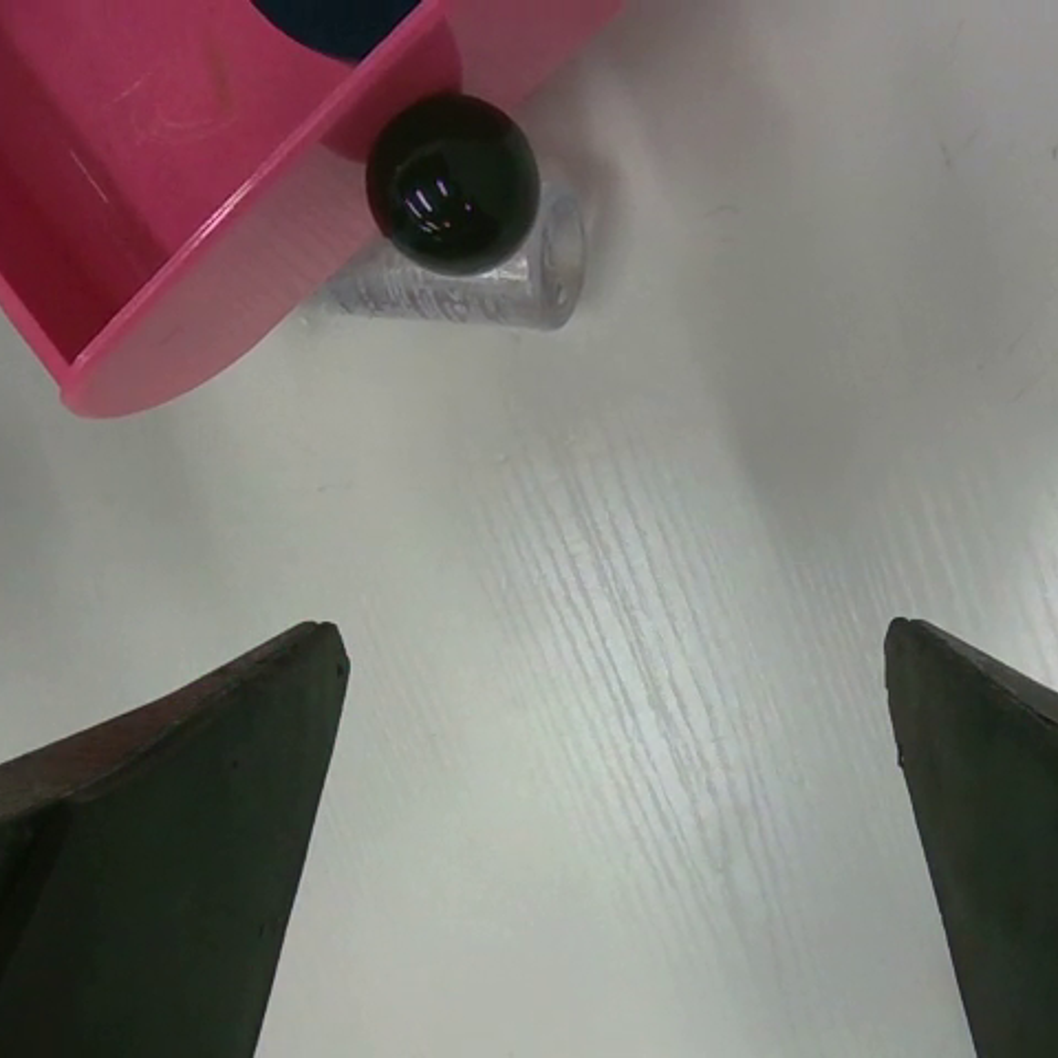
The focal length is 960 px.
### need width of the black knob at (455,181)
Answer in mm. No need to be exact.
29 millimetres

### So how far away from us is the black knob at (455,181) in this picture in mm? No need to be exact.
159 millimetres

